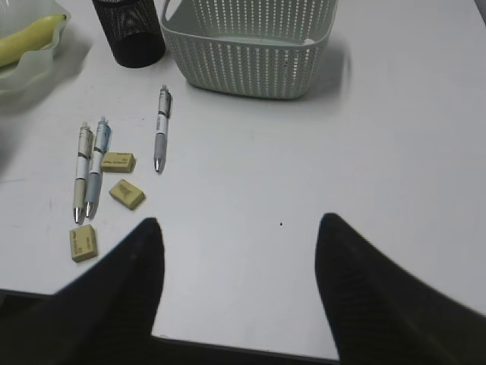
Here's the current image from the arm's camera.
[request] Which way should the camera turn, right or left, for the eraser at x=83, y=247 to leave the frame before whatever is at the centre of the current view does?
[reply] Right
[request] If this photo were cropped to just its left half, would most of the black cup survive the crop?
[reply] Yes
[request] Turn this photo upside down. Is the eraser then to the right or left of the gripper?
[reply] Right
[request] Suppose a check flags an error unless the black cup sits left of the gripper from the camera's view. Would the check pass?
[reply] Yes
